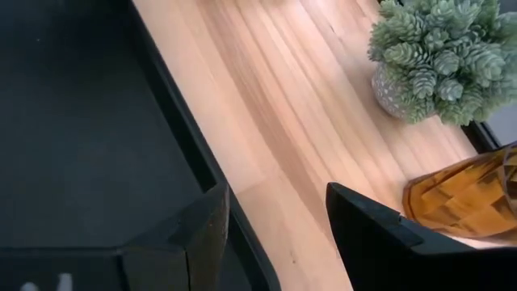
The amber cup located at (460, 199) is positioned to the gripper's right.
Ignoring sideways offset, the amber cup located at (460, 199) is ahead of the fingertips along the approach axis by 0.12 metres.
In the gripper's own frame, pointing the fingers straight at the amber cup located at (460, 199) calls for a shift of 0.18 metres right and 0.07 metres down.
